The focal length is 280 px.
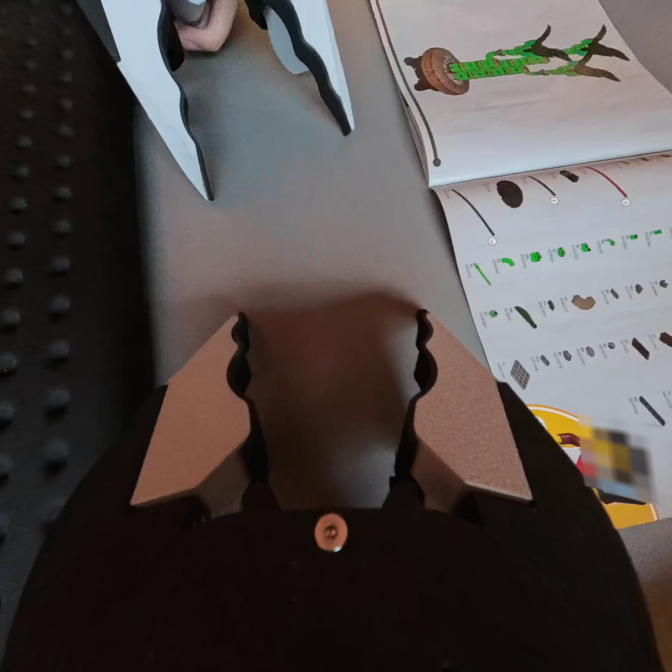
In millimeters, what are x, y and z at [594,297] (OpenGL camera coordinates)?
(142, 21, -155)

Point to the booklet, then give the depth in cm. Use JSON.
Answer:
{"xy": [564, 272], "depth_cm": 15.9}

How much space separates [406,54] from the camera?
0.683 ft

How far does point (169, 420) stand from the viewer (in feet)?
0.250

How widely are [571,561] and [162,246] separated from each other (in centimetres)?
20.5

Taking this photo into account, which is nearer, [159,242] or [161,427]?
[161,427]

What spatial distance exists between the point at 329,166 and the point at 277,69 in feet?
0.316

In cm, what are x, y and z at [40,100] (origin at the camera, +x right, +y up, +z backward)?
(-17.5, 13.9, -16.7)

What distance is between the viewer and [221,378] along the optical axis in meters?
0.090

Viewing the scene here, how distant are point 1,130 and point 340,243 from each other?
0.203 meters

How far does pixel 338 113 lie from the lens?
178 mm

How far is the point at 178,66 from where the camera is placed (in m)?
0.199

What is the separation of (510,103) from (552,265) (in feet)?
0.392

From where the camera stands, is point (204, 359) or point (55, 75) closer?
point (204, 359)

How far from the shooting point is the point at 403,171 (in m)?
0.180

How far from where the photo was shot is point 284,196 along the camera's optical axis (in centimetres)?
17.5

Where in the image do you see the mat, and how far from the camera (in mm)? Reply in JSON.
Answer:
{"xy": [54, 254], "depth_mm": 139}

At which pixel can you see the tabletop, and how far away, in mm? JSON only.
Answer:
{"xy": [309, 236], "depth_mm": 167}

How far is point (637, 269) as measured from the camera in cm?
15.9

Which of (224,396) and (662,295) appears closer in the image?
(224,396)
